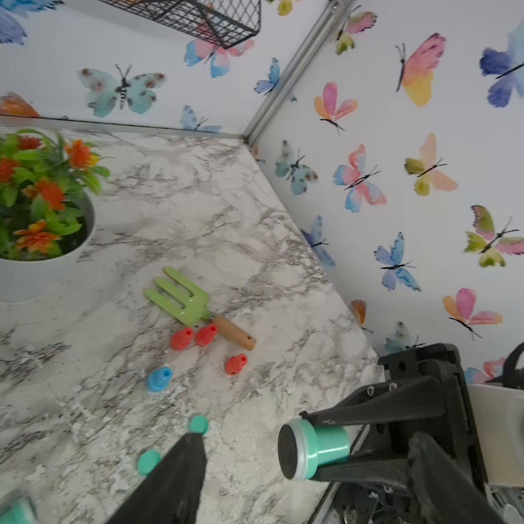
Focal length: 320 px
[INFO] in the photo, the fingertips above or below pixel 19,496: Above.
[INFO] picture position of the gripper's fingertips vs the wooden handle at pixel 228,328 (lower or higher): Lower.
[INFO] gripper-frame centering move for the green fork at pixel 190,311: Left: 179 mm / down: 200 mm.
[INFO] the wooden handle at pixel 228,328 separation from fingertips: 440 mm.
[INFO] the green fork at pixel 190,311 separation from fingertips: 448 mm.
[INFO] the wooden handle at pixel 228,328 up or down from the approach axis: Down.
